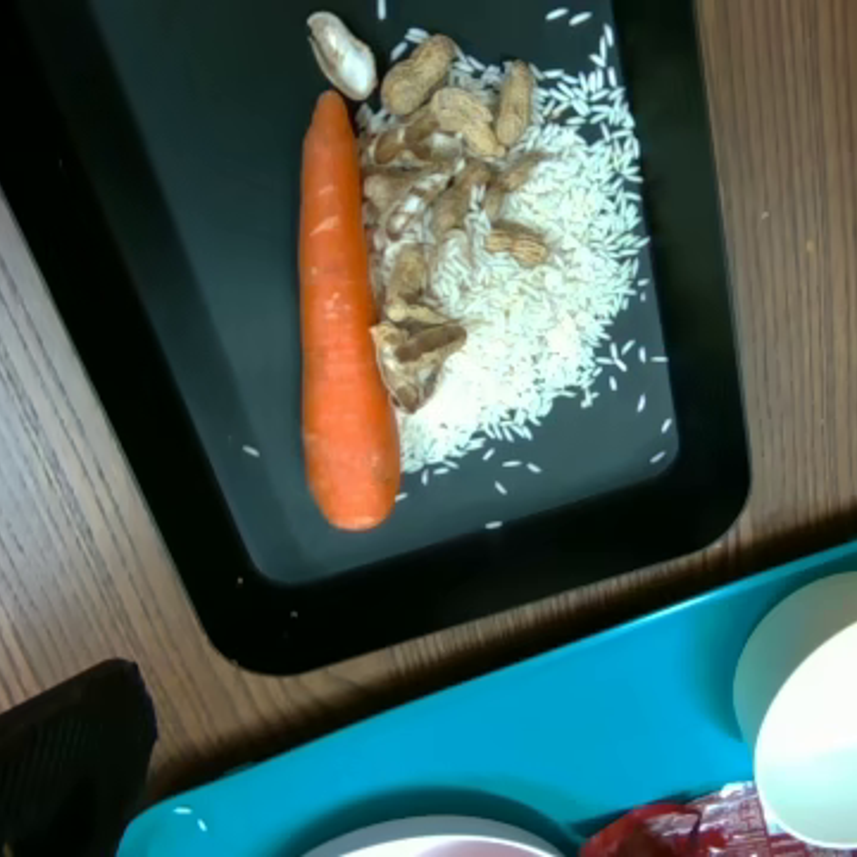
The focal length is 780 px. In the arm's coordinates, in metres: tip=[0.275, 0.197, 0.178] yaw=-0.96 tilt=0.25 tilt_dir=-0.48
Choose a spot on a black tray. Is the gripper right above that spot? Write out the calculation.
Black tray: at (134, 96)
Where the gripper would land: (408, 370)
Offset right in the picture ≈ -0.075 m
Offset up in the picture ≈ 0.079 m
Picture right, in the arm's axes = (cos(yaw), sin(yaw)) = (cos(-0.96), sin(-0.96)) = (0.574, -0.819)
Picture up, in the arm's axes = (-sin(yaw), cos(yaw)) = (0.819, 0.574)
Move = offset right × picture right + offset up × picture up = -0.075 × (0.574, -0.819) + 0.079 × (0.819, 0.574) = (0.022, 0.107) m
Target = tip + move = (0.275, 0.197) + (0.022, 0.107) = (0.297, 0.304) m
Distance to move = √(0.022² + 0.107²) = 0.109 m
Lined up (within 0.02 m)? 0.109 ≥ 0.02, so no
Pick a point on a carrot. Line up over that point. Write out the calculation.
Carrot: at (346, 405)
Where the gripper would land: (408, 370)
Offset right in the picture ≈ -0.020 m
Offset up in the picture ≈ -0.010 m
Picture right, in the arm's axes = (cos(yaw), sin(yaw)) = (cos(-0.96), sin(-0.96)) = (0.574, -0.819)
Picture up, in the arm's axes = (-sin(yaw), cos(yaw)) = (0.819, 0.574)
Move = offset right × picture right + offset up × picture up = -0.020 × (0.574, -0.819) + (-0.010) × (0.819, 0.574) = (-0.020, 0.011) m
Target = tip + move = (0.275, 0.197) + (-0.020, 0.011) = (0.255, 0.208) m
Distance to move = √((-0.020)² + 0.011²) = 0.023 m
Lined up already (within 0.02 m)? 0.023 ≥ 0.02, so no
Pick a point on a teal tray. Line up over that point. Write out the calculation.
Teal tray: at (591, 734)
Where the gripper would land: (408, 370)
Offset right in the picture ≈ 0.074 m
Offset up in the picture ≈ -0.178 m
Picture right, in the arm's axes = (cos(yaw), sin(yaw)) = (cos(-0.96), sin(-0.96)) = (0.574, -0.819)
Picture up, in the arm's axes = (-sin(yaw), cos(yaw)) = (0.819, 0.574)
Move = offset right × picture right + offset up × picture up = 0.074 × (0.574, -0.819) + (-0.178) × (0.819, 0.574) = (-0.103, -0.163) m
Target = tip + move = (0.275, 0.197) + (-0.103, -0.163) = (0.172, 0.034) m
Distance to move = √((-0.103)² + (-0.163)²) = 0.193 m
Lined up already (within 0.02 m)? 0.193 ≥ 0.02, so no
